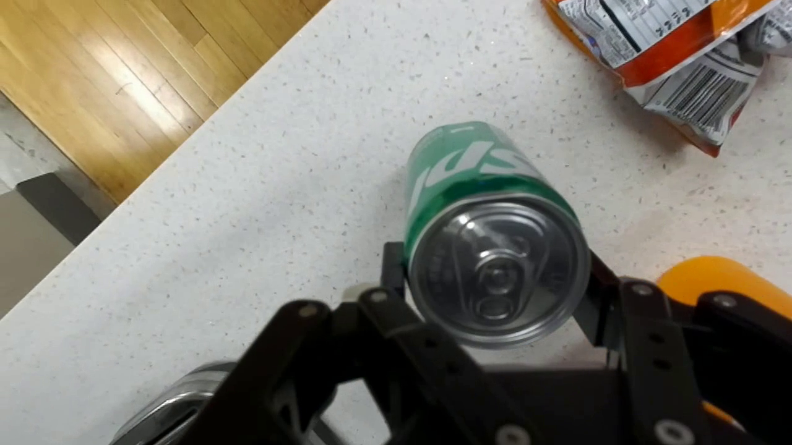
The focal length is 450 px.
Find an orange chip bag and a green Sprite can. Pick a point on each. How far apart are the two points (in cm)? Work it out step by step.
Orange chip bag: pixel (661, 41), depth ~ 19.5 cm
Green Sprite can: pixel (496, 249), depth ~ 12.9 cm
Gap across the image ~ 12.1 cm
Depth gap = 19.5 - 12.9 = 6.6 cm
Total distance = sqrt(gap across the image**2 + depth gap**2) = sqrt(12.1**2 + 6.6**2) = 13.8 cm
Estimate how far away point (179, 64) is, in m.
1.186
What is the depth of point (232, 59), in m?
1.160
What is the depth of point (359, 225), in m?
0.291
